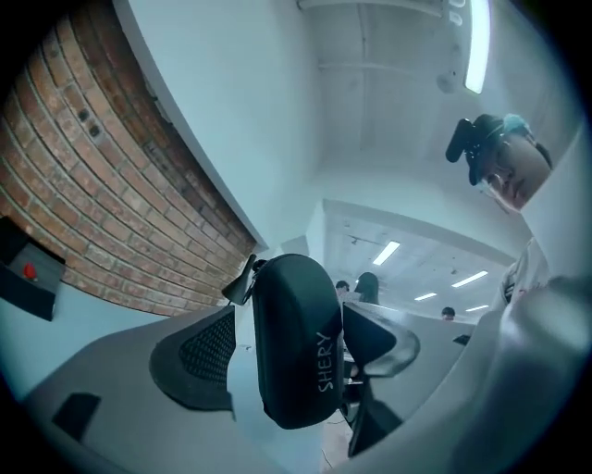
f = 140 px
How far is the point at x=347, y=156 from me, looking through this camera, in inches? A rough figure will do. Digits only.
64
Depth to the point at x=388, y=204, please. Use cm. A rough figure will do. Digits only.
112
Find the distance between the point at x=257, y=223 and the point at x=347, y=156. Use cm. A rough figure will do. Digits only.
154
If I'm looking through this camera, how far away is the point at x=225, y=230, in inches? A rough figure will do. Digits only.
30
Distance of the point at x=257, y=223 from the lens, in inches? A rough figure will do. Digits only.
34
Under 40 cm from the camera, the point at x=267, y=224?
nope
